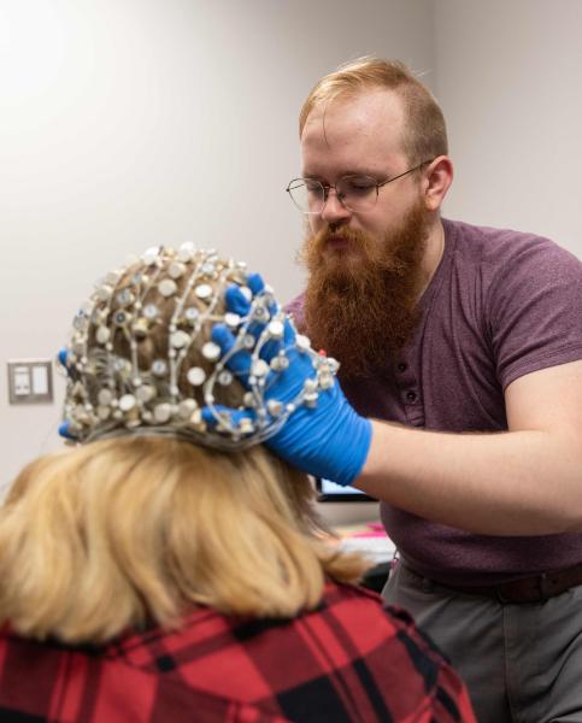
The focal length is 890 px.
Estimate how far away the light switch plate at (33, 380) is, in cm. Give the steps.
Endpoints: (7, 383), (53, 383)
True span ≈ 12.4 cm
Span in pixels = 53 - 7 = 46 px
Depth = focal length · true span / span in pixels = 890 · 12.4 / 46 = 239.9 cm
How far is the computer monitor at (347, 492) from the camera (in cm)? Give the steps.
Endpoints: (314, 483), (372, 499)
True span ≈ 17.6 cm
Span in pixels = √((372 - 314)² + (499 - 483)²) = 60 px
Depth = focal length · true span / span in pixels = 890 · 17.6 / 60 = 261.1 cm
